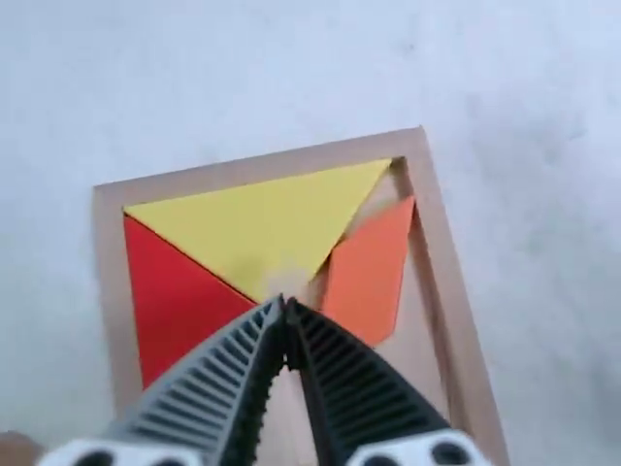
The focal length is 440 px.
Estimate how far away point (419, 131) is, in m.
0.17
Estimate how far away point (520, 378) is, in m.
0.15
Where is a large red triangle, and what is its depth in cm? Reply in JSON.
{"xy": [181, 303], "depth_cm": 15.0}
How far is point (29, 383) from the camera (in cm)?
15.1
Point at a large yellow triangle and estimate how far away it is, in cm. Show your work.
Pixel: (250, 232)
Edges: (257, 183), (274, 275)
Size in pixels = sqrt((274 - 257)^2 + (275 - 183)^2) = 94 px
Actual size ≈ 3.4 cm
Depth = focal length * actual size / size in pixels = 440 * 3.4 / 94 = 15.9 cm
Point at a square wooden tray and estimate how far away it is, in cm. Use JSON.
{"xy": [432, 347], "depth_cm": 15.2}
